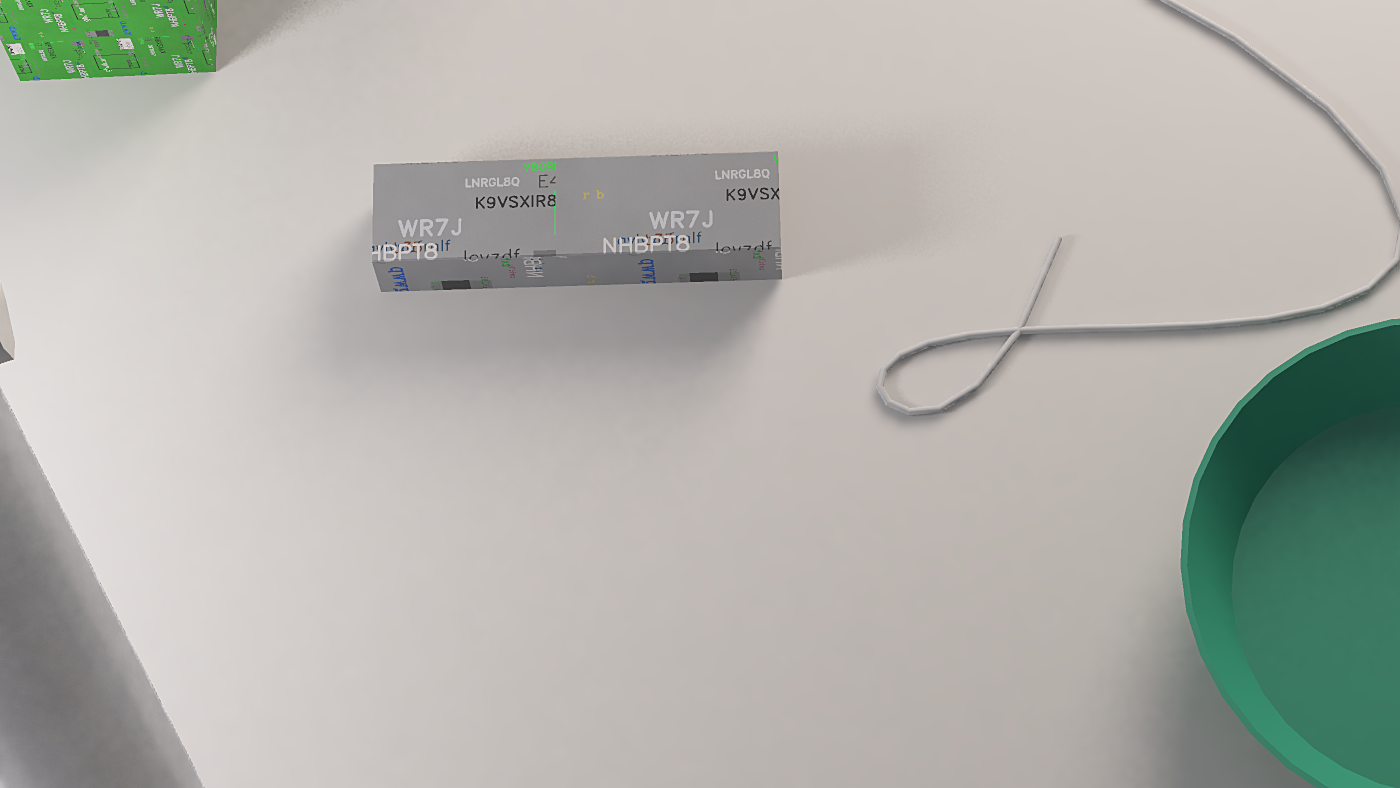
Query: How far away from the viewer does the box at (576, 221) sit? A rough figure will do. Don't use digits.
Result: one hundred sixty-one centimetres
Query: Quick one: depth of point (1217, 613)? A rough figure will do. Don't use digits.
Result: one hundred fifty-five centimetres
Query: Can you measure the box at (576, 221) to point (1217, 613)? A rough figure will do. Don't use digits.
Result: thirty-five centimetres
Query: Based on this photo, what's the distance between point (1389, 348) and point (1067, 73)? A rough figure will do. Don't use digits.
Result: twenty-one centimetres
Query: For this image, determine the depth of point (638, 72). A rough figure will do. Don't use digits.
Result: one hundred sixty-eight centimetres
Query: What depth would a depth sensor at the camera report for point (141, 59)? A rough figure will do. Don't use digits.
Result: one hundred sixty-seven centimetres
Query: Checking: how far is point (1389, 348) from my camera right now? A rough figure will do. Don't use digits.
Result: one hundred fifty-eight centimetres
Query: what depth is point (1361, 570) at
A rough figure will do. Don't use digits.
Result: one hundred fifty-seven centimetres
